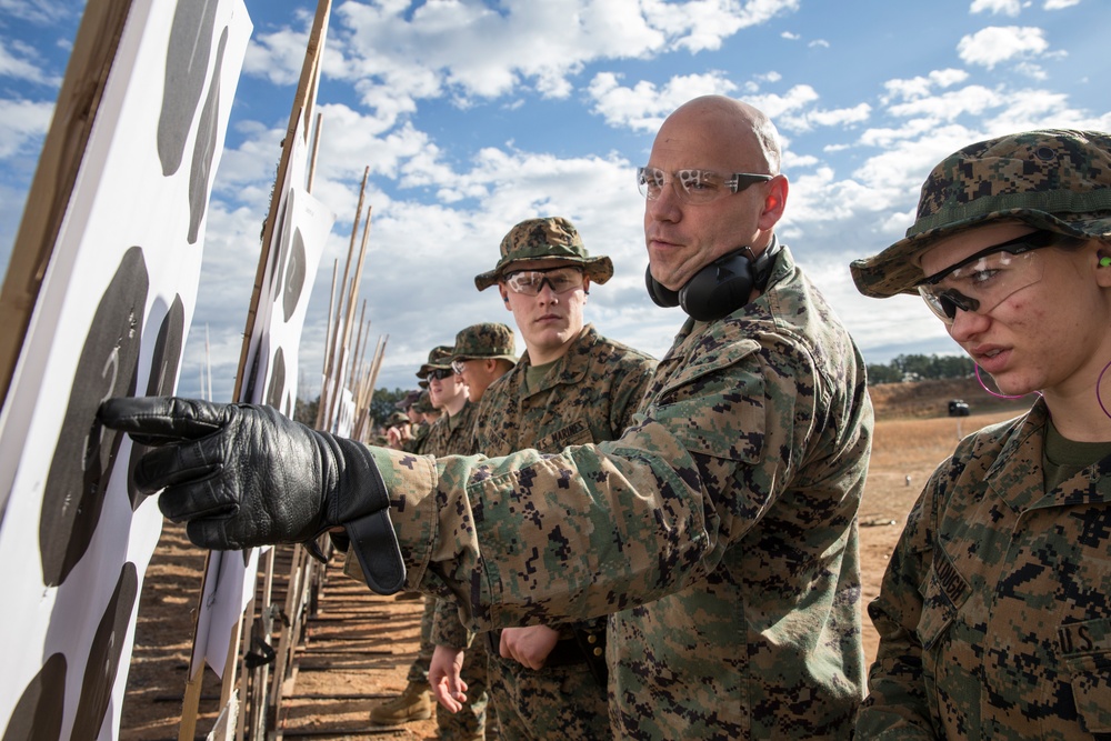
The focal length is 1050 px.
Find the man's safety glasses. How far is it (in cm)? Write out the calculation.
Position in the image: (990, 276)
Endpoints: (926, 304), (1080, 239)
Size in the image = sqrt((1080 - 926)^2 + (304 - 239)^2) = 167 px
Actual size ≈ 17.1 cm
Depth = focal length * actual size / size in the image = 1050 * 17.1 / 167 = 107.5 cm
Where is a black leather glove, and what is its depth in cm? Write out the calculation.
Position in the image: (259, 479)
Endpoints: (99, 417), (394, 534)
Size in the image = sqrt((394 - 99)^2 + (534 - 417)^2) = 317 px
Actual size ≈ 24.5 cm
Depth = focal length * actual size / size in the image = 1050 * 24.5 / 317 = 81.2 cm
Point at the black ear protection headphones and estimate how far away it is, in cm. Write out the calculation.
Position in the image: (718, 283)
Endpoints: (657, 304), (773, 263)
Size in the image = sqrt((773 - 657)^2 + (304 - 263)^2) = 123 px
Actual size ≈ 14.3 cm
Depth = focal length * actual size / size in the image = 1050 * 14.3 / 123 = 122.1 cm
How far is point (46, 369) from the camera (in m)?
0.686
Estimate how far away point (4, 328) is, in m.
0.667
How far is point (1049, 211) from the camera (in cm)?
104.2
